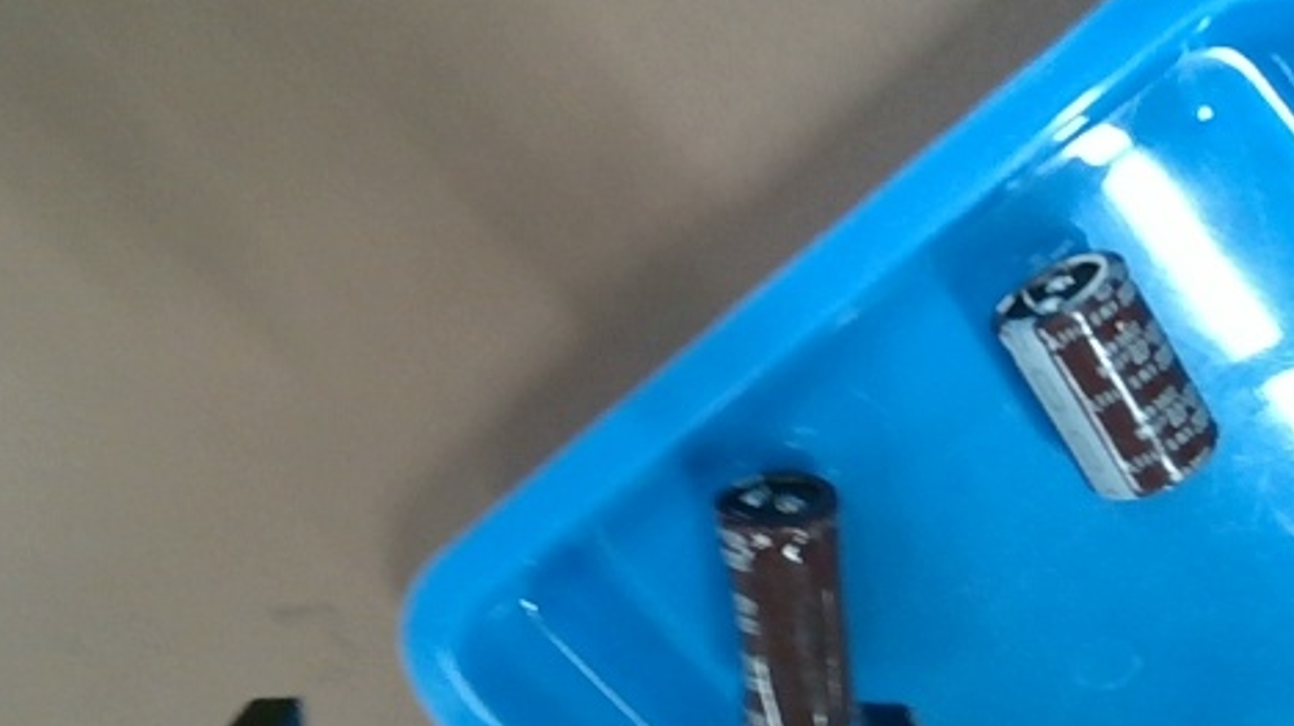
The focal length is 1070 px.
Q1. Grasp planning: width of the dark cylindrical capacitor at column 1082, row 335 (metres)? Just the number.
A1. 0.027

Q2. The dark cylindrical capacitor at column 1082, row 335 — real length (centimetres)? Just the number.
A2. 5.2

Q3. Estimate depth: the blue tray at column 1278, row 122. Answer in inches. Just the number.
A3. 8.8

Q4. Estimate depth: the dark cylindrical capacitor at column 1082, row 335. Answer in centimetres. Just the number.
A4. 21.5

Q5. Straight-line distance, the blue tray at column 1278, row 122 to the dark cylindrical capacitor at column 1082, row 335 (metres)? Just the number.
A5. 0.065

